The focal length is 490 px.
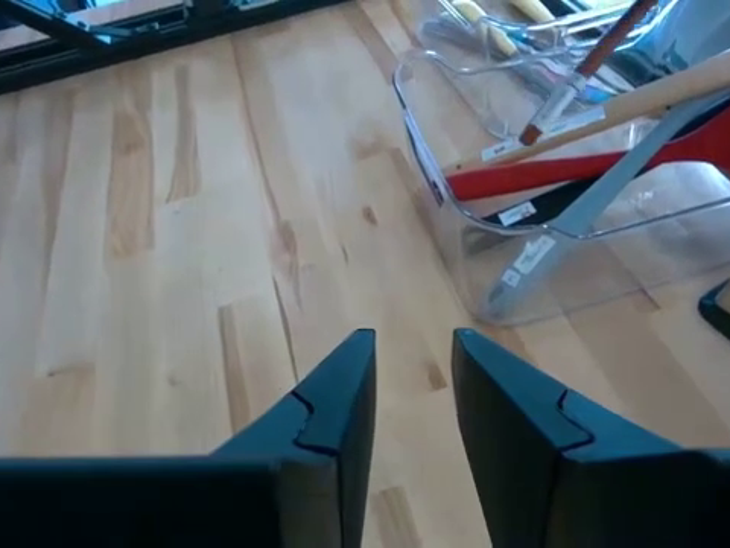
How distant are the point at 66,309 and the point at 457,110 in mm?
365

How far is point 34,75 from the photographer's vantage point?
58.9 cm

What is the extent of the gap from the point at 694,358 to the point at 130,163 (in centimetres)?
48.4

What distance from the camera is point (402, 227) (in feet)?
1.238

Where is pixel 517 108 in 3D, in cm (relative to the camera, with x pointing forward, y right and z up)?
(44.2, 13.8, 14.9)

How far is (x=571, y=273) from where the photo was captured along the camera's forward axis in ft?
1.086

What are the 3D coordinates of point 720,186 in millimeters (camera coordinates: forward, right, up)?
(357, 264, 65)

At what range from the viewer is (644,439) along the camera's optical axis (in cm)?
6.2

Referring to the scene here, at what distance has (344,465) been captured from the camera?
59 mm

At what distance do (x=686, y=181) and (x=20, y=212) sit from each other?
22.17 inches

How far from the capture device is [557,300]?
320mm

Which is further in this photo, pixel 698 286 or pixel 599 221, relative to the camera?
pixel 599 221

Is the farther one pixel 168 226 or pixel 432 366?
pixel 168 226

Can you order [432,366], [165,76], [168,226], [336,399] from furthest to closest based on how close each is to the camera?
[165,76] → [168,226] → [432,366] → [336,399]

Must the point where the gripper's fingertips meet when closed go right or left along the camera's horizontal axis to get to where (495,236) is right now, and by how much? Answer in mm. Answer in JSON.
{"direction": "right", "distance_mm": 80}

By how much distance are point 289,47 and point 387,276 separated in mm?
352

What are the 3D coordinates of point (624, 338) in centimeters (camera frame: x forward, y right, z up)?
(29.8, 15.9, -4.0)

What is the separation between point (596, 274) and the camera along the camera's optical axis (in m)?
0.327

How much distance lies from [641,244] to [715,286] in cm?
5.2

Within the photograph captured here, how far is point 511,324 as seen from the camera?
0.315 meters

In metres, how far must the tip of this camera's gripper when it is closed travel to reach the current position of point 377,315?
0.224

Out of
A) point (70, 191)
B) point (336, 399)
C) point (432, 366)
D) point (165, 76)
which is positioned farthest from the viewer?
point (165, 76)

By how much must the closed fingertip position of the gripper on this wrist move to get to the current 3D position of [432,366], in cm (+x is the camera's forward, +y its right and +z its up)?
(19.6, 2.9, -3.9)

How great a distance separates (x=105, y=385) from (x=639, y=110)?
1.276 ft

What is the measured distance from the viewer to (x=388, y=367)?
12.18 inches

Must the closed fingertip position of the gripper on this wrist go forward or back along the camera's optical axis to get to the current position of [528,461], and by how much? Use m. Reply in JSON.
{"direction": "back", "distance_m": 0.040}

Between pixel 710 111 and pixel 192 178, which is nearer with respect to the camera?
pixel 710 111
